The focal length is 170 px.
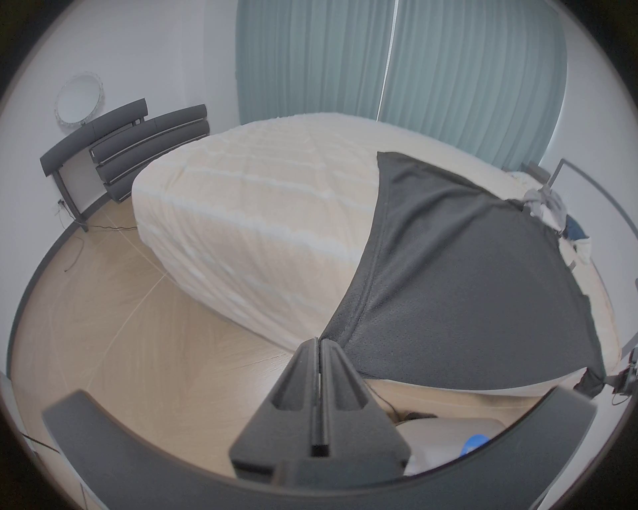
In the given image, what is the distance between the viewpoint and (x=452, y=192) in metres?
0.224

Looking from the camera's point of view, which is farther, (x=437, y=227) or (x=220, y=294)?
(x=220, y=294)

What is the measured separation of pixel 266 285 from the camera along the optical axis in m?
0.201

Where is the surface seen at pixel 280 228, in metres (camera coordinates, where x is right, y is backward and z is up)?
(-0.039, -0.174, 0.027)

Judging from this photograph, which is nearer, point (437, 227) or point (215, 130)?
point (437, 227)

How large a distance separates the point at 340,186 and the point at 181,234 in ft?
0.807

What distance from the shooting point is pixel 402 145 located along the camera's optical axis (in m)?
0.490

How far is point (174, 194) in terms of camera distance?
0.211 m

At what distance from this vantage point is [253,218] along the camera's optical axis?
0.595 feet

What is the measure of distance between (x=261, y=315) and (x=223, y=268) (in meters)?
0.101

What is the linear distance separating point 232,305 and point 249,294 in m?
0.096

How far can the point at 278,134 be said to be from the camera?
423 mm

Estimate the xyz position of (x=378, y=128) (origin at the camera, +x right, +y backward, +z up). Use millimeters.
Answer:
(297, -704, 625)

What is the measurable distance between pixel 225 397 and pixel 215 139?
0.682 metres

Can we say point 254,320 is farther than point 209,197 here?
Yes

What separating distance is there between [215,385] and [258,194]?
0.512 m

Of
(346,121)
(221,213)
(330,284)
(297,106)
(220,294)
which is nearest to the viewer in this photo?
(330,284)

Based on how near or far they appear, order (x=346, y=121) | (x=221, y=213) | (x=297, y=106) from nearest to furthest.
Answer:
1. (x=221, y=213)
2. (x=346, y=121)
3. (x=297, y=106)

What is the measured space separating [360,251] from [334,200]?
0.261ft

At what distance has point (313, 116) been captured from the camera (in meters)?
0.778

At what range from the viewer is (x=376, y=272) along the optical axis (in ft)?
0.471

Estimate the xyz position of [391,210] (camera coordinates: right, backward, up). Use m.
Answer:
(0.088, -0.196, 0.055)

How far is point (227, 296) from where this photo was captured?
274 mm
